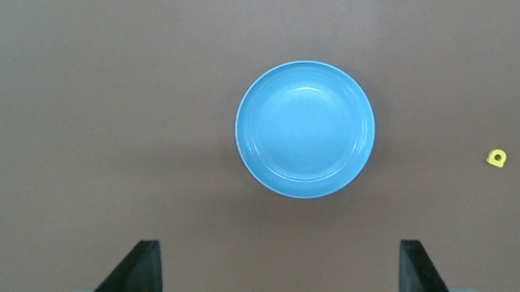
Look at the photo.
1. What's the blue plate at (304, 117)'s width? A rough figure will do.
around 20 centimetres
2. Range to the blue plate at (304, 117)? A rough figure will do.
around 59 centimetres
